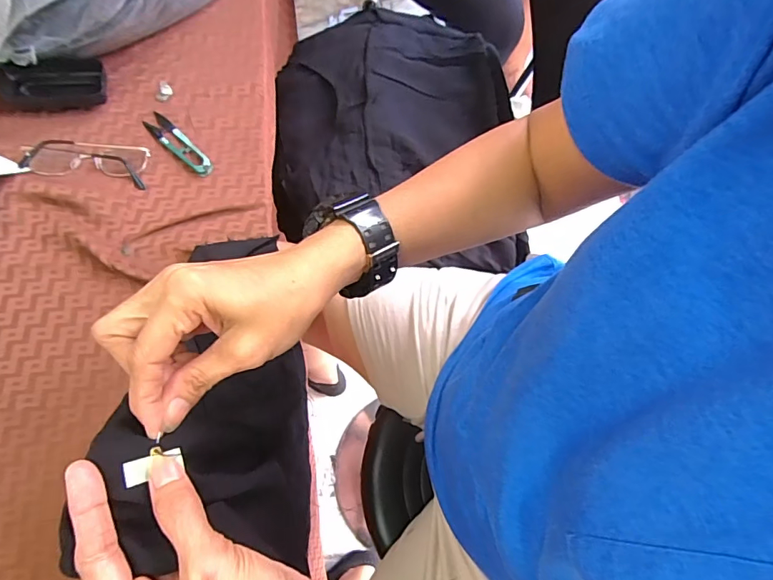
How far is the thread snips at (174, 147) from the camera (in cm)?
49.3
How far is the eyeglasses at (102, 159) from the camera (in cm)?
47.0
